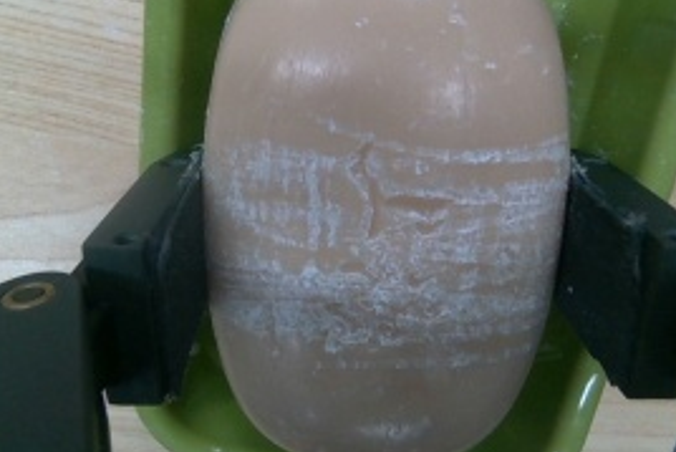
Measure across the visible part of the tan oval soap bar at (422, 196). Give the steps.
Actual size: about 5.3 cm
Edge pixels: (205, 196), (563, 196)
Size in pixels = 563 - 205 = 358 px
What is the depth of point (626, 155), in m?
0.087
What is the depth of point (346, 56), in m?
0.069
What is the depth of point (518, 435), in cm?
11.6
